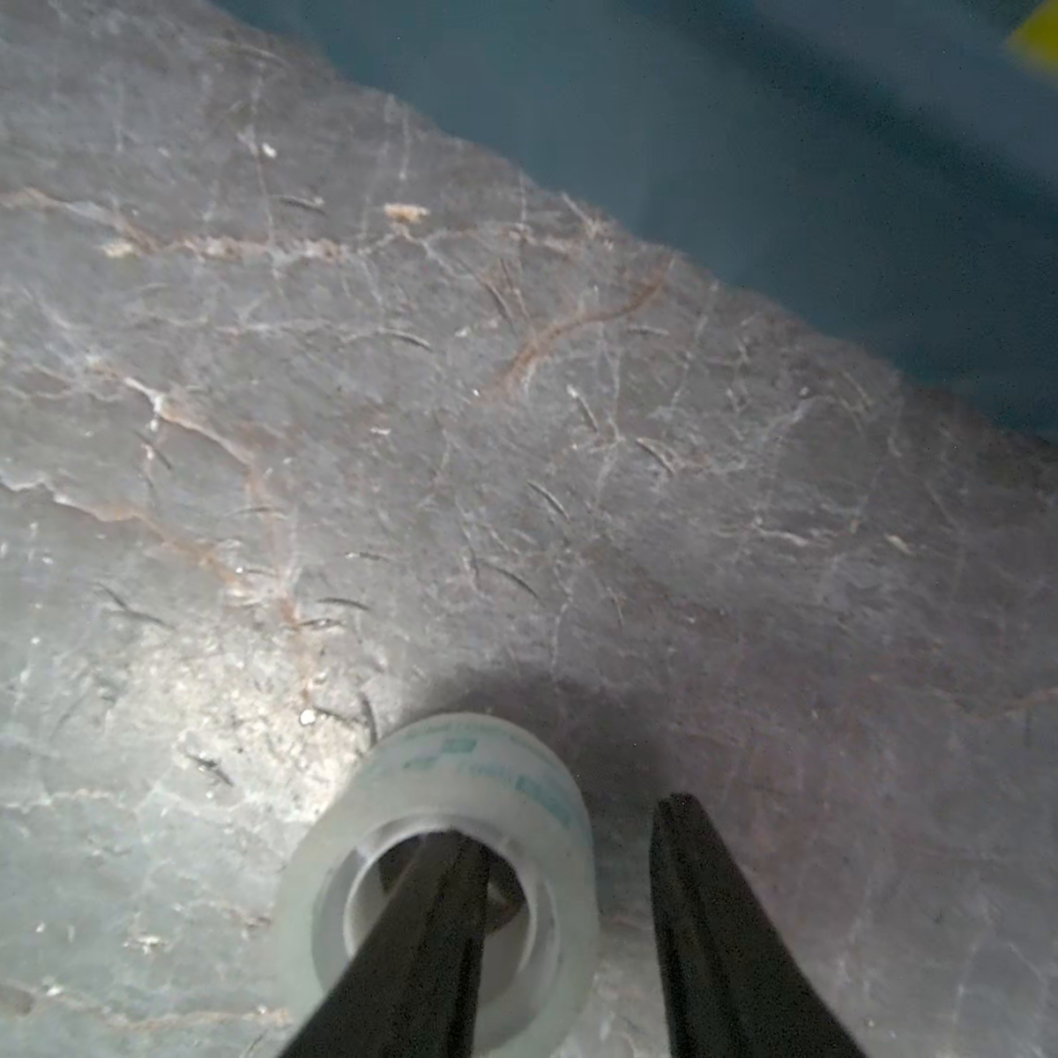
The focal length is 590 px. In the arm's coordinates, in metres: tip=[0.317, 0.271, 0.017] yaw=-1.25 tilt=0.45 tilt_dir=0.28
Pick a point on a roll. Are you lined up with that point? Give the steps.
Roll: pixel (458, 773)
Spot straight below the gripper: (575, 853)
Error right in the image ≈ -0.017 m
Error up in the image ≈ 0.017 m
Image right, in the arm's axes = (cos(yaw), sin(yaw)) = (cos(-1.25), sin(-1.25)) = (0.315, -0.949)
Image up, in the arm's axes = (-sin(yaw), cos(yaw)) = (0.949, 0.315)
Move = error right × image right + error up × image up = -0.017 × (0.315, -0.949) + 0.017 × (0.949, 0.315) = (0.011, 0.021) m
Target = tip + move = (0.317, 0.271) + (0.011, 0.021) = (0.328, 0.292) m
Distance to move = √(0.011² + 0.021²) = 0.024 m
Lined up (within 0.02 m)? 0.024 ≥ 0.02, so no
